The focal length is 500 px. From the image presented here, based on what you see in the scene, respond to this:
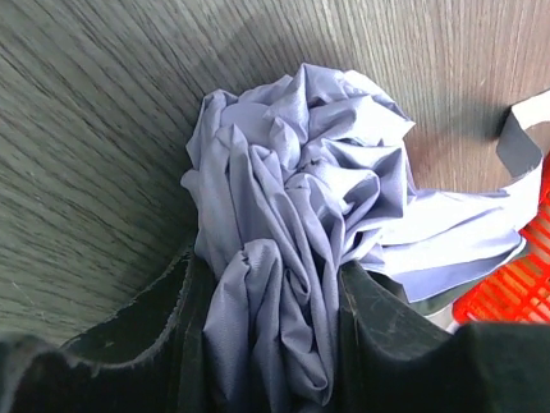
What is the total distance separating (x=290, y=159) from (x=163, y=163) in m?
0.032

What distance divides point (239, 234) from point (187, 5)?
50 millimetres

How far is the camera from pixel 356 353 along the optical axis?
0.069m

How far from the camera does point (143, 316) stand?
0.090 m

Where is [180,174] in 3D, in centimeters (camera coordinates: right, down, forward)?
(-2.5, -0.8, 13.2)

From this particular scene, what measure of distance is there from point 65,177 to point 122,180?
15 millimetres

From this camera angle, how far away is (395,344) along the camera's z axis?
0.238 ft

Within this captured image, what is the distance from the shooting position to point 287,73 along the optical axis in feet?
0.449

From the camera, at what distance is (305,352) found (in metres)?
0.101

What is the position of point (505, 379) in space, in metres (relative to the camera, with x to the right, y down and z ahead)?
(0.015, 0.012, 0.034)

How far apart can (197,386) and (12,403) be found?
0.195 ft

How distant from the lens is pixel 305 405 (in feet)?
0.331

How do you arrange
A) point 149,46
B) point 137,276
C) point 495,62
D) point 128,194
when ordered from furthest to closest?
point 495,62 > point 137,276 > point 128,194 > point 149,46

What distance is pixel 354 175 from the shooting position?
12.8 centimetres

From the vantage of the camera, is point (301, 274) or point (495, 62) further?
point (495, 62)

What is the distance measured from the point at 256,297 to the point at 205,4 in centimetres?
6.3

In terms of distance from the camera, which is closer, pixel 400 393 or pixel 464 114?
pixel 400 393

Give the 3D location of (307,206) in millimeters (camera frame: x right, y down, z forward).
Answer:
(7, 0, 114)

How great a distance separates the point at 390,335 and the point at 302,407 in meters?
0.033

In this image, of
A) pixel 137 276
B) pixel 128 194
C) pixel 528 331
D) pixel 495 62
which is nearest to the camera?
pixel 528 331

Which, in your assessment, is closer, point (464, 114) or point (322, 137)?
point (322, 137)

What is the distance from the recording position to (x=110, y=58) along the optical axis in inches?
3.82

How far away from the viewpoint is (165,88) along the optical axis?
0.111 m
